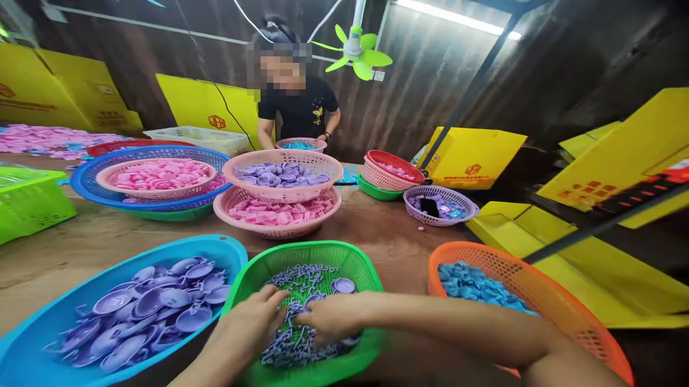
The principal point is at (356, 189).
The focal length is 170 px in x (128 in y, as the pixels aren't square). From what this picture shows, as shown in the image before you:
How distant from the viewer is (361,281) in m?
0.40

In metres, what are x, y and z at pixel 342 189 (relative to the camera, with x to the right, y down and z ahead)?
(-0.075, -0.002, 0.929)

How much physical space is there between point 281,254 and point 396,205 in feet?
1.86

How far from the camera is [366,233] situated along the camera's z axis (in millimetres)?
625

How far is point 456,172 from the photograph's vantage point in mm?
1671

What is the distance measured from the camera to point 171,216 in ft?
1.65

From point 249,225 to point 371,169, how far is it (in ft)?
1.78

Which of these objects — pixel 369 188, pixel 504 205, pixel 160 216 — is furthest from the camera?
pixel 504 205

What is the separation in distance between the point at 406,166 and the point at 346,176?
0.36 metres

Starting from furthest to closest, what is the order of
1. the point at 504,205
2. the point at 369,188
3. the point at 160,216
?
the point at 504,205 → the point at 369,188 → the point at 160,216

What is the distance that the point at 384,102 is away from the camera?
1.82 meters

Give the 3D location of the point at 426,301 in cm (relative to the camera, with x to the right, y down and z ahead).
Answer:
(10.4, 22.0, 25.0)

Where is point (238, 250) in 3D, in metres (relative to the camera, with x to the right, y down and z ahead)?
(-0.259, 0.180, 0.376)

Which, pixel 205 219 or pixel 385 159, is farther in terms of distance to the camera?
pixel 385 159

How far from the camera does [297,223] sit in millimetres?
451

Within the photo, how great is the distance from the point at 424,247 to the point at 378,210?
0.27m

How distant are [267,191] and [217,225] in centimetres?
26.2

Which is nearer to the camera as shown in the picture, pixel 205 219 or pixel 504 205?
pixel 205 219

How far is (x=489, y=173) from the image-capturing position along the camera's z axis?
1790mm

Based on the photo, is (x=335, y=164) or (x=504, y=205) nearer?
(x=335, y=164)

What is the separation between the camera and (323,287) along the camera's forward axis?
1.341ft

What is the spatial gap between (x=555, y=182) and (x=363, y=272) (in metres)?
1.40

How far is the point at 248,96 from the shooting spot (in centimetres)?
110.1
